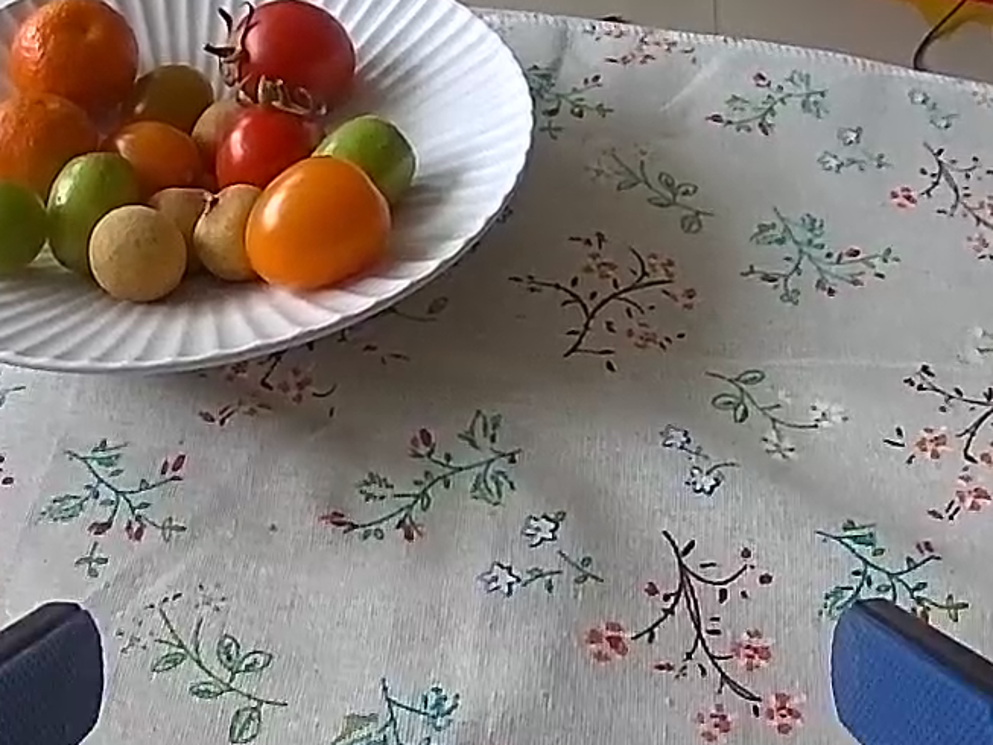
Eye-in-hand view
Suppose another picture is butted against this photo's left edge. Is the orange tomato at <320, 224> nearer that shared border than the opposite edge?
Yes

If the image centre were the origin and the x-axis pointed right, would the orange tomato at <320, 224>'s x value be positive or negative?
Negative

